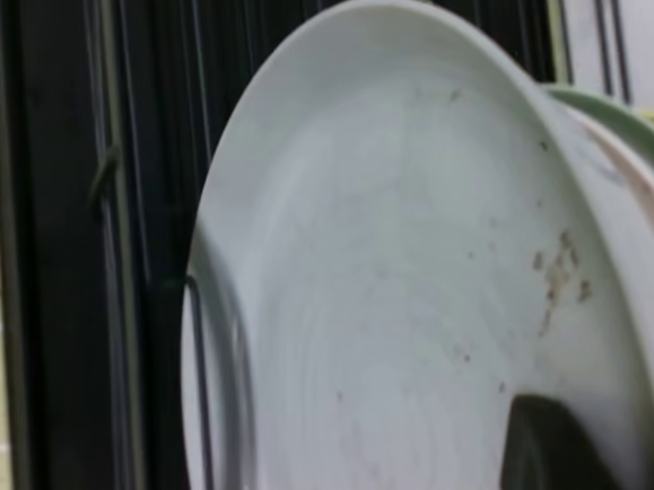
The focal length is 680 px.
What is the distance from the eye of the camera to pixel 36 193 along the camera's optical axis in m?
0.294

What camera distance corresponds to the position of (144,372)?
301 millimetres

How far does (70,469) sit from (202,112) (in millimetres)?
170

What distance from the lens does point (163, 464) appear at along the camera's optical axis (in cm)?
30.0

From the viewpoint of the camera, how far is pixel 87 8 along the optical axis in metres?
0.315

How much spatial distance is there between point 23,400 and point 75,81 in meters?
0.139

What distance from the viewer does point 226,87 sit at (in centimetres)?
33.7

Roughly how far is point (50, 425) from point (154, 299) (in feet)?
0.220

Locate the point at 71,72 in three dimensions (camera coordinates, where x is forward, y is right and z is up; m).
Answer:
(0.308, -0.113, 0.076)

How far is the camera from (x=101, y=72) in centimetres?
31.1

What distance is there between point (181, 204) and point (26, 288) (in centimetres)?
7.6

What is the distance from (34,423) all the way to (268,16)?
223 millimetres

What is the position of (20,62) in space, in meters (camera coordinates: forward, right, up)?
(0.299, -0.132, 0.078)

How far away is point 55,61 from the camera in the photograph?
30.6cm

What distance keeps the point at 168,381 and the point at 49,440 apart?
54 mm

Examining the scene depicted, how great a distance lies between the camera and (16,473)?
0.277 meters

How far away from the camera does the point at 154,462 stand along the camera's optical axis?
0.299 m

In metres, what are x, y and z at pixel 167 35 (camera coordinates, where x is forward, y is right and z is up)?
(0.327, -0.075, 0.098)
